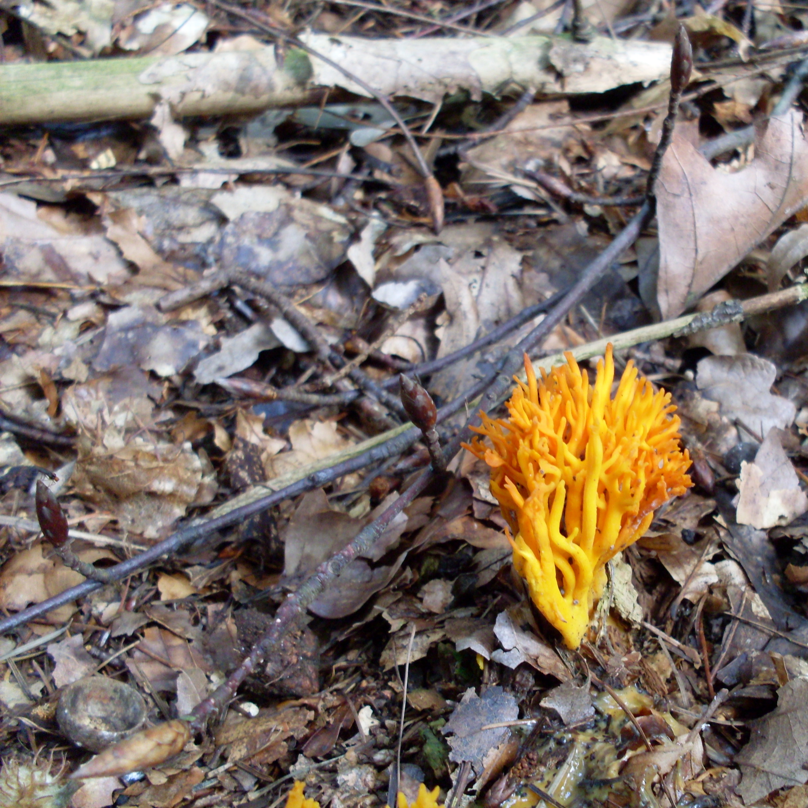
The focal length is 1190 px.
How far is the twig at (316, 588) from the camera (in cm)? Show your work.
Edges: (430, 466), (190, 729)
Physical span ≈ 7.2 cm
Span in the image = √((430 − 190)² + (729 − 466)²) = 356 px
Depth = focal length × physical span ÷ span in the image = 1190 × 7.2 ÷ 356 = 24.1 cm
